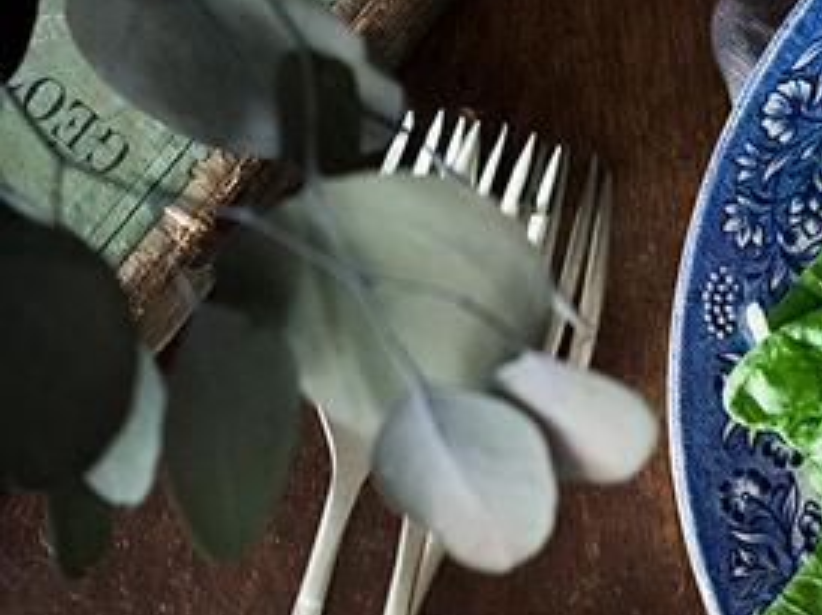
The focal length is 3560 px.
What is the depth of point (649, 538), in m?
0.75
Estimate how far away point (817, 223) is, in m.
0.70
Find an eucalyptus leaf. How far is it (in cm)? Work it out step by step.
Location: (214, 46)
Endpoints: (67, 7), (400, 97)
Size in the image = √((400 − 67)² + (97 − 7)²) = 345 px
Real size ≈ 5.1 cm
Distance = focal length × real size ÷ size in the image = 3560 × 5.1 ÷ 345 = 52.6 cm
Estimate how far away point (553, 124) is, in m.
0.74
